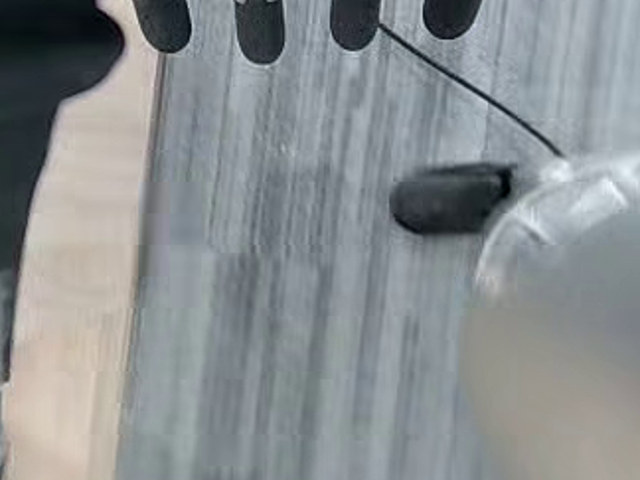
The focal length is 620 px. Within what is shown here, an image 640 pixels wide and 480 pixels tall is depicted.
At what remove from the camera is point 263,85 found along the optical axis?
0.632m

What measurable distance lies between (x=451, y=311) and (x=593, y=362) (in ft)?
1.559

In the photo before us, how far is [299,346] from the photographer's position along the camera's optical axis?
2.126 ft

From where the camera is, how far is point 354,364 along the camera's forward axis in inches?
25.43

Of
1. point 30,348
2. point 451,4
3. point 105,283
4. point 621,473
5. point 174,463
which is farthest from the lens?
point 174,463

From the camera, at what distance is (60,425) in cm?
59.9

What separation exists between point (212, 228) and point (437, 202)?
0.227 m

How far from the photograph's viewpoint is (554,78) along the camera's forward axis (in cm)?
61.6

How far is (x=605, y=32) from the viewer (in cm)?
60.9

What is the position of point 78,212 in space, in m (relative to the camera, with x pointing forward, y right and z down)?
(0.465, -0.189, -0.021)

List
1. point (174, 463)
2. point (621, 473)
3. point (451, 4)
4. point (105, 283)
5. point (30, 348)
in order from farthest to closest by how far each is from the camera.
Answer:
point (174, 463), point (30, 348), point (105, 283), point (451, 4), point (621, 473)

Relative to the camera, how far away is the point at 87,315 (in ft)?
1.664

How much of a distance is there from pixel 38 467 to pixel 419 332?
396mm

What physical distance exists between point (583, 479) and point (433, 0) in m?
0.123

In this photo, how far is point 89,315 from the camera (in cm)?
51.2

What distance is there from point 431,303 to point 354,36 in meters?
0.479

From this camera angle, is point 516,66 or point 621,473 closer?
point 621,473

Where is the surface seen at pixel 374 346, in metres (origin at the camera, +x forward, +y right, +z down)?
(0.644, 0.052, 0.105)

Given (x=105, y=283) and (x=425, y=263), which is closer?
(x=105, y=283)

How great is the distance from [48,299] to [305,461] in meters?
0.334

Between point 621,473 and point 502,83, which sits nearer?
point 621,473

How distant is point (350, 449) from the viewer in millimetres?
652

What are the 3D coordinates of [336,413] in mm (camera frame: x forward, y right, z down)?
(650, 14, 172)
